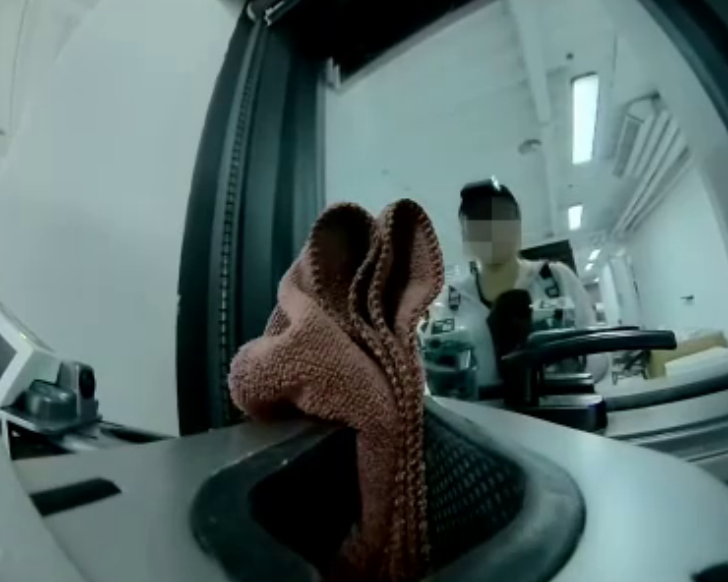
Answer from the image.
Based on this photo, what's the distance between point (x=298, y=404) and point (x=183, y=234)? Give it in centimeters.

38.0 cm

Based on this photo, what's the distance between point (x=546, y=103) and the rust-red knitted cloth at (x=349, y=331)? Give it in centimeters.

251.0 cm

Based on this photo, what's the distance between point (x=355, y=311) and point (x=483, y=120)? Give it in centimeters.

262.6 cm

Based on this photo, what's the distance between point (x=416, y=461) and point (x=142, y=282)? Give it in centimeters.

37.1 cm

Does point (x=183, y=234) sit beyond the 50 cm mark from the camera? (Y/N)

N

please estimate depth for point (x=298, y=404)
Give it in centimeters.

8.5 cm

